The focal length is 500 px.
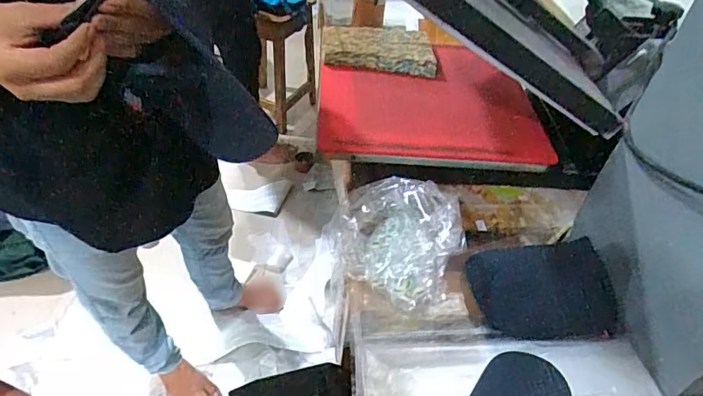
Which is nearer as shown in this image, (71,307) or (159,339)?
(159,339)

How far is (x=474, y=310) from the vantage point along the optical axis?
0.685m

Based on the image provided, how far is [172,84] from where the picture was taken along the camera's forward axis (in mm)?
604

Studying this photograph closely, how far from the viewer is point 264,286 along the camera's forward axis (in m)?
1.512

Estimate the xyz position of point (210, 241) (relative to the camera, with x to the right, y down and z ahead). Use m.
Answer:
(-0.327, 0.101, 1.152)

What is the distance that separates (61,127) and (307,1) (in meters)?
1.293

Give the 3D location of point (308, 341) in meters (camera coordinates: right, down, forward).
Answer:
(-0.121, 0.397, 1.376)

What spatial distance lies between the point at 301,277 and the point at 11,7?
1224mm

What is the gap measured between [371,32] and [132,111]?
0.483 m

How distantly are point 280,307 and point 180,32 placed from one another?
1.113 meters

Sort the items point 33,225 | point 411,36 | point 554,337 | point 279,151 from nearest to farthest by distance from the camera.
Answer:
point 554,337 → point 33,225 → point 411,36 → point 279,151

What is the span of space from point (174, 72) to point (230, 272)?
2.782 feet

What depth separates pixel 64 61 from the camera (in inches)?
16.71

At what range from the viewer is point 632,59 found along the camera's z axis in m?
0.785

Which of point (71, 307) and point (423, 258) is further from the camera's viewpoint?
point (71, 307)

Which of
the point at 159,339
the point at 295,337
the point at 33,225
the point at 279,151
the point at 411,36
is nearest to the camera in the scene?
the point at 33,225

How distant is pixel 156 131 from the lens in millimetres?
673

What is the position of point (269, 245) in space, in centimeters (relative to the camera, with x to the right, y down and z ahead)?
(-28.0, 16.0, 168.4)

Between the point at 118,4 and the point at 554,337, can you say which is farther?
the point at 554,337

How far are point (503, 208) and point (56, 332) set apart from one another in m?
1.279

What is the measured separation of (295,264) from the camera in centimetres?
162.1

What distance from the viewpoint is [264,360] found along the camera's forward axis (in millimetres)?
1354

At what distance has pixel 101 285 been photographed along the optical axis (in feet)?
2.952
